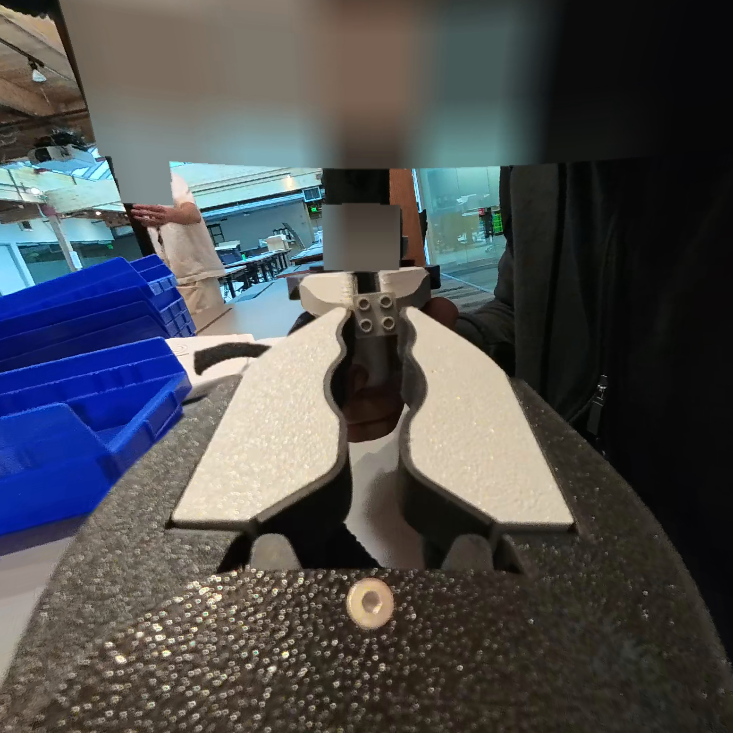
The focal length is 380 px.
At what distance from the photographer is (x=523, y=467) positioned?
0.07 m

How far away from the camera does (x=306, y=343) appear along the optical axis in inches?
4.19

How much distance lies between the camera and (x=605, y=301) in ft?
0.68

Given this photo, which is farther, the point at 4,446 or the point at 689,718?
the point at 4,446

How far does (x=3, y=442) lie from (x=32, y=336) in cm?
43.0

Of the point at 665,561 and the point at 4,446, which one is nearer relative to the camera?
the point at 665,561

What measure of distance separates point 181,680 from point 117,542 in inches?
1.02

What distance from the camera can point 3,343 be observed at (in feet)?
2.04

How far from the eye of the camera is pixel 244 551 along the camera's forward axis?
0.07m

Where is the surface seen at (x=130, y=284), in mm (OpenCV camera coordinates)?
(-390, -140, 635)

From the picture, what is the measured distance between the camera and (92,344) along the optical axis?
0.65 meters

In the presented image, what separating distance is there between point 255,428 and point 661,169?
210 millimetres

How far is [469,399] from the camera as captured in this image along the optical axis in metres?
0.09

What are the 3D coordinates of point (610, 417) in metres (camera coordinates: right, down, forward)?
(0.143, 0.028, 0.220)

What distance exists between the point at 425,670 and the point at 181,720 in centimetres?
2.6

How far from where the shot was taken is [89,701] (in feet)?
0.15

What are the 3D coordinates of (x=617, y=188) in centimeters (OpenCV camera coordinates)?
(13.7, -9.8, 19.7)

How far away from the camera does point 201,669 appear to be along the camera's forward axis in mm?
46

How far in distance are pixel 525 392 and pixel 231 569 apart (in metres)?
0.07
